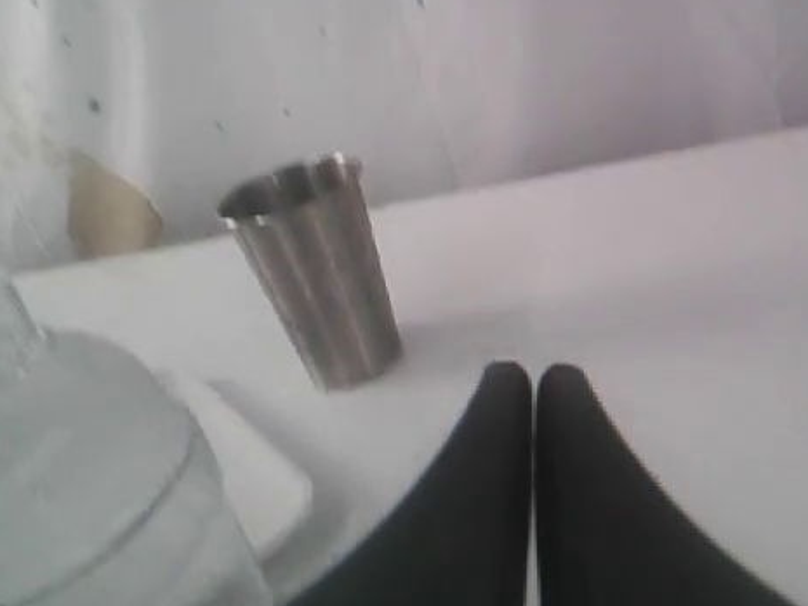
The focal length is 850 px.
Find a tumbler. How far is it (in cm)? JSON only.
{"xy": [313, 296], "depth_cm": 52.7}
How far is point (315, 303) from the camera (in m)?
0.53
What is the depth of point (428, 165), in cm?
89.6
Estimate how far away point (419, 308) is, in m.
0.64
